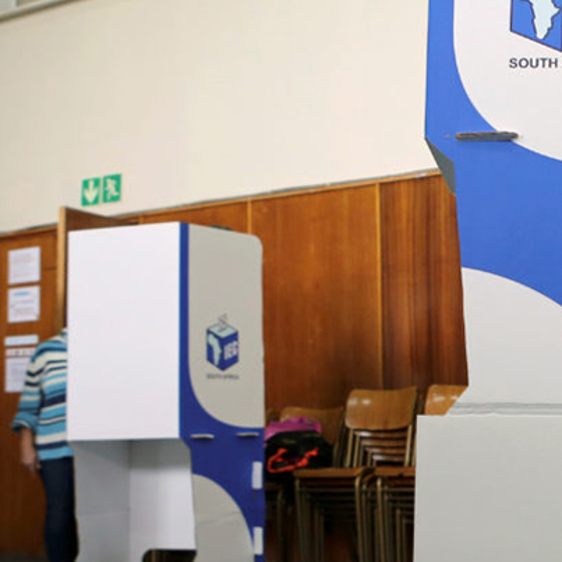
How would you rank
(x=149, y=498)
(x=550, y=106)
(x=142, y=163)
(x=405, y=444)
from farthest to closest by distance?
(x=142, y=163), (x=405, y=444), (x=149, y=498), (x=550, y=106)

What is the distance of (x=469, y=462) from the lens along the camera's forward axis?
189 cm

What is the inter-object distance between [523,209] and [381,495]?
3743mm

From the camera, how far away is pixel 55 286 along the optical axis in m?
7.52

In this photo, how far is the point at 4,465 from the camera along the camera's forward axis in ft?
25.4

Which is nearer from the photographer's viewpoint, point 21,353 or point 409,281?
point 409,281

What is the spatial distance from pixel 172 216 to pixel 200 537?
3.14 m

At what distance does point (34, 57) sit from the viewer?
7926 millimetres

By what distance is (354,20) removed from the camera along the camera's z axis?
660 cm

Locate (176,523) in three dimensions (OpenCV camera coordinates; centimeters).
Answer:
(-41, 96, 478)

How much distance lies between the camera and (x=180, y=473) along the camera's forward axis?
4.81 metres

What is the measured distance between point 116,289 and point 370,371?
2239mm

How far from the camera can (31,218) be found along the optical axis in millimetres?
7782

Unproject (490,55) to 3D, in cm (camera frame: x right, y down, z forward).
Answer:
(33, -35, 188)

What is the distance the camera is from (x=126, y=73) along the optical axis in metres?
7.49

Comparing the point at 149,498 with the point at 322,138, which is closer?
the point at 149,498

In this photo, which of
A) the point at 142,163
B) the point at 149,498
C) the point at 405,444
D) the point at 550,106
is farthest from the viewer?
the point at 142,163

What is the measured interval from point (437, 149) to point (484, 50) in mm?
171

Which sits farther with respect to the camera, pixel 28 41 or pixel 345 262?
pixel 28 41

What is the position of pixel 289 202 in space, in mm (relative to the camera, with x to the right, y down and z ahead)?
(48, -434, 6692)

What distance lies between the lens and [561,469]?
6.10 ft

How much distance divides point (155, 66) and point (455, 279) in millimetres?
2469

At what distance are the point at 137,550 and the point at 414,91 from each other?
289cm
